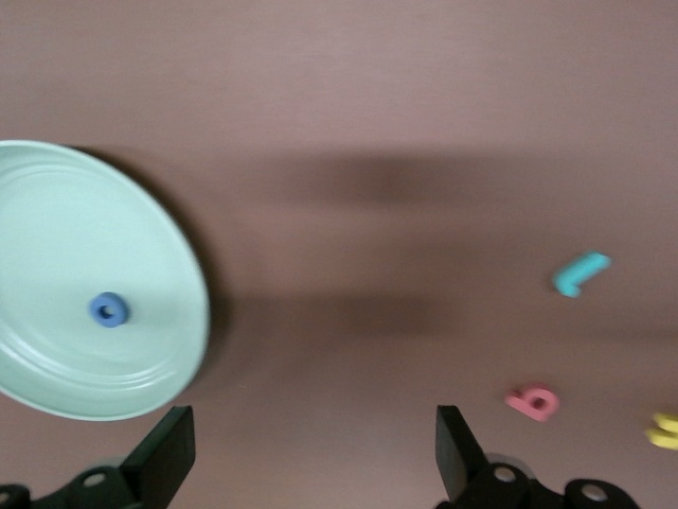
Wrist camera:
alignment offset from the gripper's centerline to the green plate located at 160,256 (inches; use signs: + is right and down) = [-4.4, -2.1]
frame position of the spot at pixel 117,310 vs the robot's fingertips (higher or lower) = higher
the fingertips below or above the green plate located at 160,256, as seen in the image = below
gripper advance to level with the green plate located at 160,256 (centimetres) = 11.2
